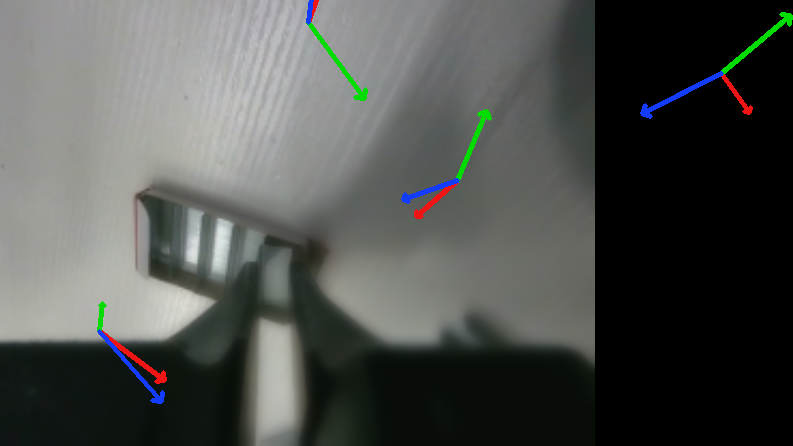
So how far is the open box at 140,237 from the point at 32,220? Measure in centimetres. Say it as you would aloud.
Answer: Seven centimetres
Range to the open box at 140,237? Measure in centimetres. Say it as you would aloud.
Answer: Sixteen centimetres
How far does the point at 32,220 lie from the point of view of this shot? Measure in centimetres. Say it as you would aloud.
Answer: Nineteen centimetres
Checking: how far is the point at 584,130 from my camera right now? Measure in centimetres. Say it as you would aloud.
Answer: Eleven centimetres
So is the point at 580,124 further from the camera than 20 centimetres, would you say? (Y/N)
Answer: N
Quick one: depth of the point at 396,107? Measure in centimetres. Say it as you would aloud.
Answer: Twelve centimetres
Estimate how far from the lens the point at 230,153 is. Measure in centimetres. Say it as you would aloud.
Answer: Fourteen centimetres
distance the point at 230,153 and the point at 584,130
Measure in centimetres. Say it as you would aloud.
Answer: Eleven centimetres
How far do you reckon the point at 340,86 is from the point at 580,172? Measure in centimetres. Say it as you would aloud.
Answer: Seven centimetres
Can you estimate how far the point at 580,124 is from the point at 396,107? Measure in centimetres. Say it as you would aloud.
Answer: Five centimetres
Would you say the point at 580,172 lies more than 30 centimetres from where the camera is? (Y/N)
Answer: N
